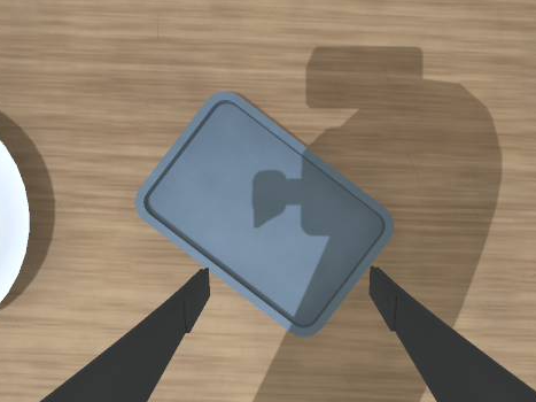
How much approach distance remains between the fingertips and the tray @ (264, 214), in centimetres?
Something like 9.5cm.
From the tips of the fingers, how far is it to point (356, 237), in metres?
Something like 0.105m.
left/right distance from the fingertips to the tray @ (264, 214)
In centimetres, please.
For the tray @ (264, 214): 1.8cm to the left.
